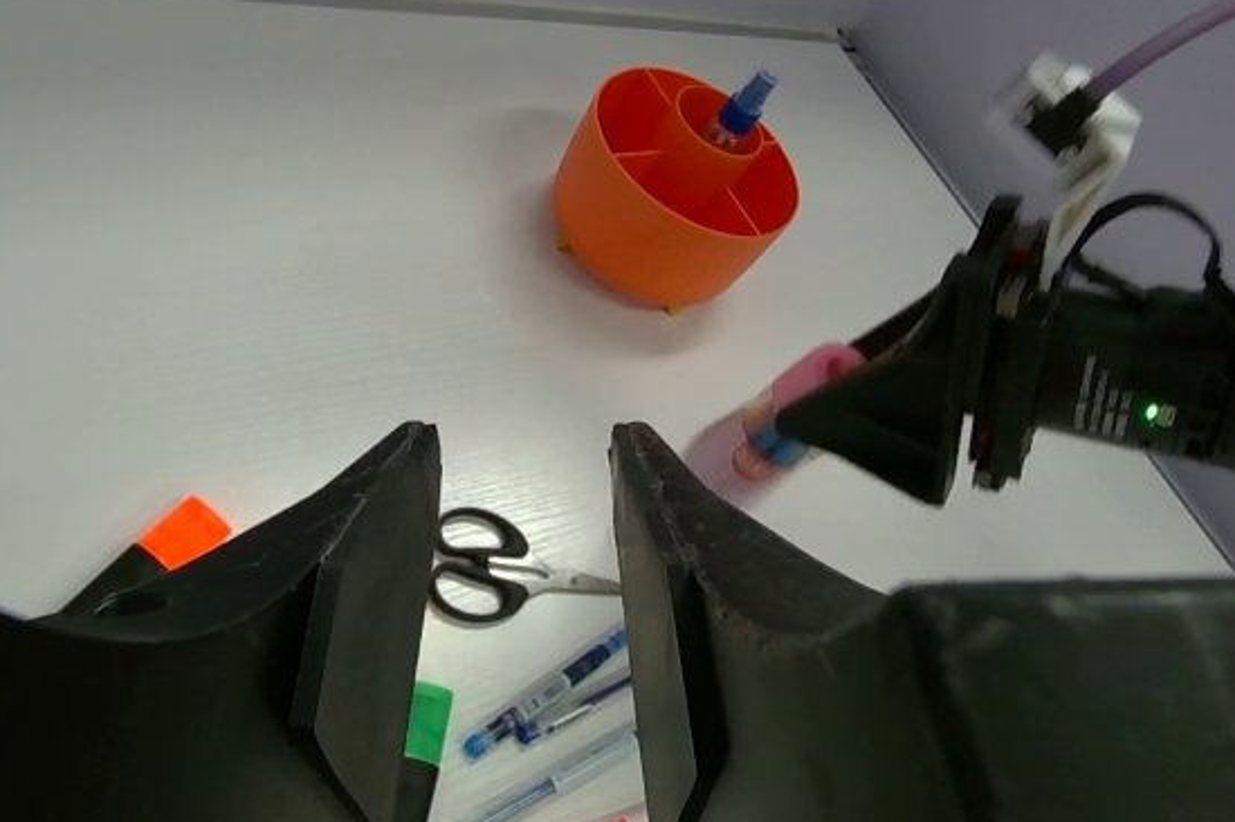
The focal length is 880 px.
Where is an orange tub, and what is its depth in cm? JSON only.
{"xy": [668, 214], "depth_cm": 51.7}
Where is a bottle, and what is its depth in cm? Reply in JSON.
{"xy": [742, 108], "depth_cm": 53.1}
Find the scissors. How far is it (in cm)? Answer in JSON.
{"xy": [477, 564], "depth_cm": 44.2}
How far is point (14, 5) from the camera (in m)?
0.527
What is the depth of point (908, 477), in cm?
35.5
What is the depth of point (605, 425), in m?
0.526
